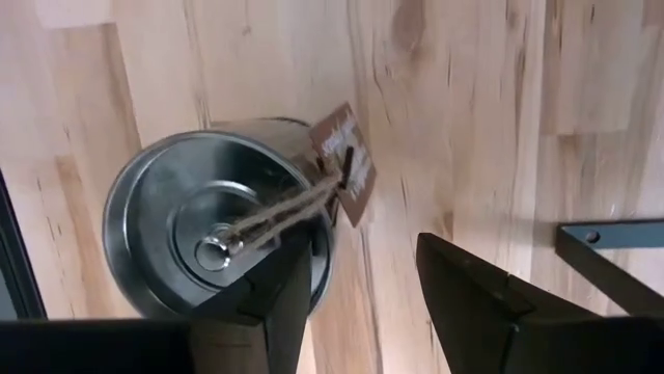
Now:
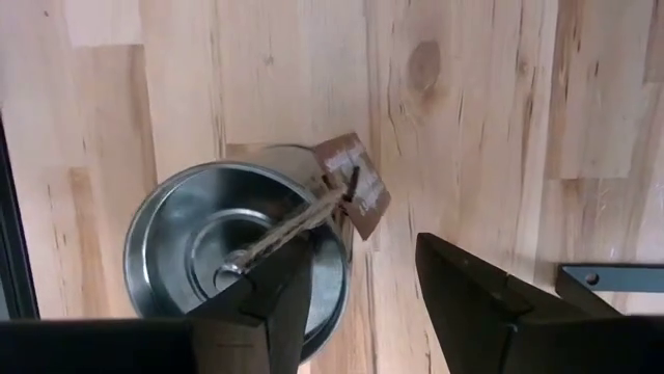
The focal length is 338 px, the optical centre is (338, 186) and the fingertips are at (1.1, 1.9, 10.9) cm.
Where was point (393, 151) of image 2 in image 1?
[381, 116]
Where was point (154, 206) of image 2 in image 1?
[132, 178]
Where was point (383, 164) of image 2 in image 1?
[371, 132]
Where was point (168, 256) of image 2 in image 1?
[151, 234]
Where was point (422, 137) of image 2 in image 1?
[411, 100]
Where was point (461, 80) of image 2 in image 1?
[448, 35]
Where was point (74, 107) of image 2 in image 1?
[53, 94]
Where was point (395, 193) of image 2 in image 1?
[384, 163]
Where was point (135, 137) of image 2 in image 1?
[118, 120]
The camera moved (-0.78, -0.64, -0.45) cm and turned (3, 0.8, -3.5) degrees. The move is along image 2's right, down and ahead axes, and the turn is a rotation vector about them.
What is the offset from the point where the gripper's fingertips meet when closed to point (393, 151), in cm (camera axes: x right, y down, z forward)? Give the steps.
In image 1: (381, 116)
Lens distortion: small
Corrected for the turn = (381, 116) rotated by (-3, -0.8, 3.5) degrees = (379, 137)
Shift in x = 379 - 393 = -14 px
Pixels from centre = 379 - 338 = 41 px
Depth = (focal length * move right - pixels from centre * move ahead) / shift = (338 * (-0.78) - 41 * (-0.45)) / (-14) = (-263.64 - (-18.45)) / (-14) = -245.19 / (-14) = 17.5 cm
Right of the camera = (x - centre x) * depth / focal length = (393 - 338) * 17.5 / 338 = 2.8 cm
Down from the camera = (y - centre y) * depth / focal length = (151 - 186) * 17.5 / 338 = -1.8 cm
From the fingertips = (right, down, depth) - fingertips = (2.8, -1.8, 17.5) - (1.1, 1.9, 10.9) = (1.7, -3.7, 6.6) cm
Between the fingers? no
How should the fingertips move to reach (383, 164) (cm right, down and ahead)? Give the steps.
In image 1: (371, 132)
Lens distortion: small
Corrected for the turn = (371, 132) rotated by (-3, -0.8, 3.5) degrees = (369, 152)
Shift in x = 369 - 383 = -14 px
Pixels from centre = 369 - 338 = 31 px
Depth = (focal length * move right - pixels from centre * move ahead) / shift = (338 * (-0.78) - 31 * (-0.45)) / (-14) = (-263.64 - (-13.95)) / (-14) = -249.69 / (-14) = 17.8 cm
Right of the camera = (x - centre x) * depth / focal length = (383 - 338) * 17.8 / 338 = 2.4 cm
Down from the camera = (y - centre y) * depth / focal length = (164 - 186) * 17.8 / 338 = -1.2 cm
From the fingertips = (right, down, depth) - fingertips = (2.4, -1.2, 17.8) - (1.1, 1.9, 10.9) = (1.3, -3.1, 6.9) cm
Between the fingers? no
